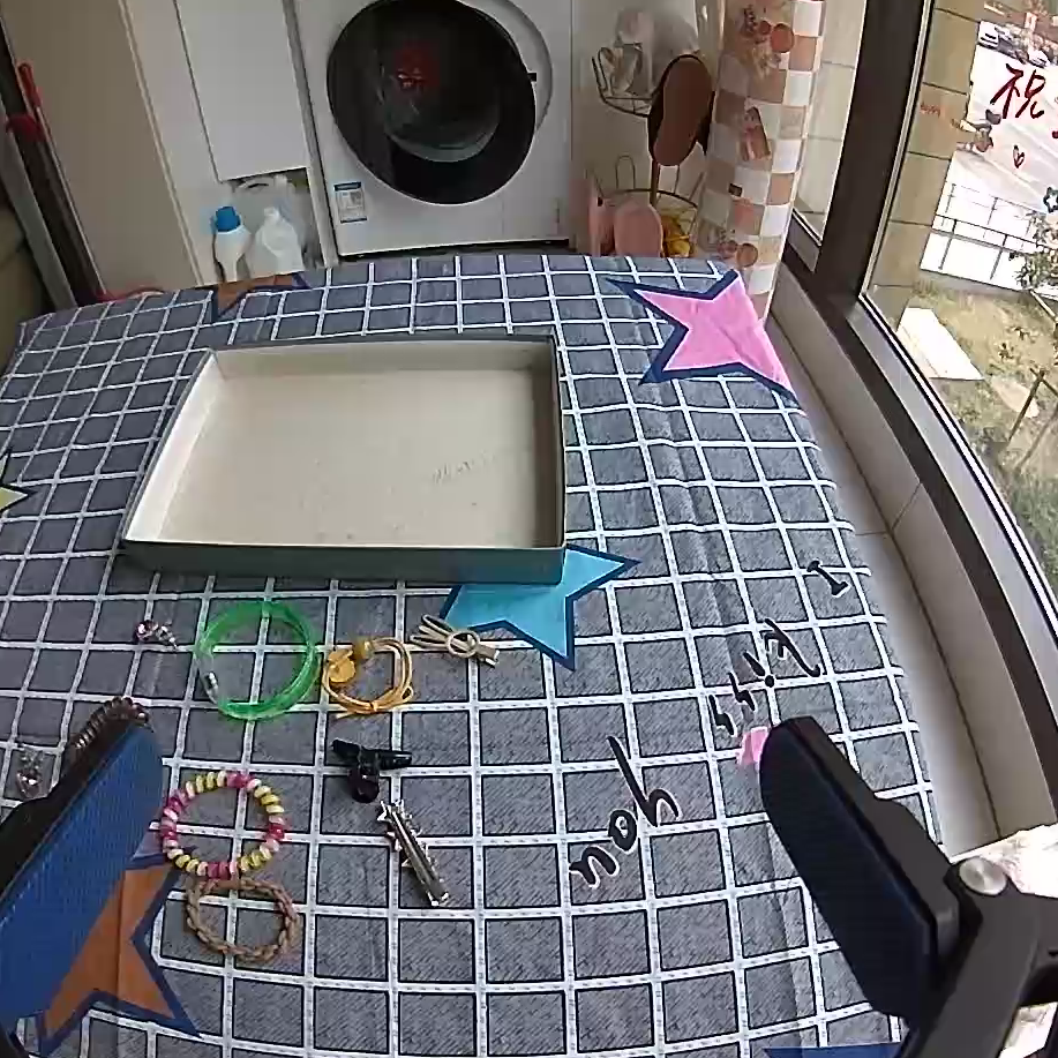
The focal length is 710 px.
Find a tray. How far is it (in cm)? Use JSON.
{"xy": [351, 558], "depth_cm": 43.2}
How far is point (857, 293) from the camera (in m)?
1.246
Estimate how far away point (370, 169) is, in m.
1.485
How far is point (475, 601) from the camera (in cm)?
43.6
